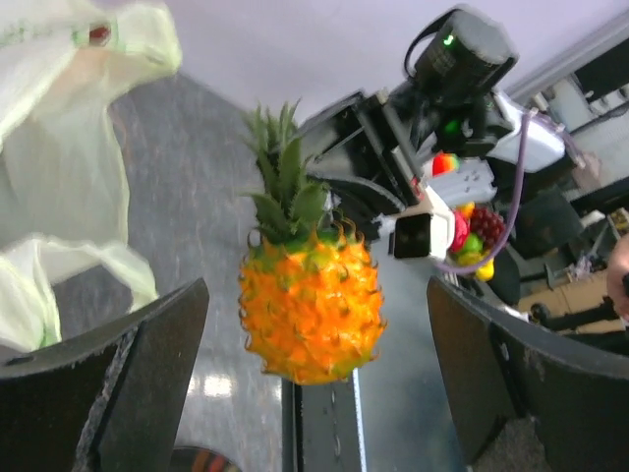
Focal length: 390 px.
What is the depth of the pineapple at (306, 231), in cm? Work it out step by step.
Physical size ≈ 15.8 cm
Opposite edges: (300, 140), (317, 384)
Size in pixels = √((317 - 300)² + (384 - 140)²) = 245 px
Depth = focal length × physical size / size in pixels = 390 × 15.8 / 245 = 25.2 cm
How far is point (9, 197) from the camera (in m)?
0.413
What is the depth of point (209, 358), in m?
0.498
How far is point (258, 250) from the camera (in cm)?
25.6
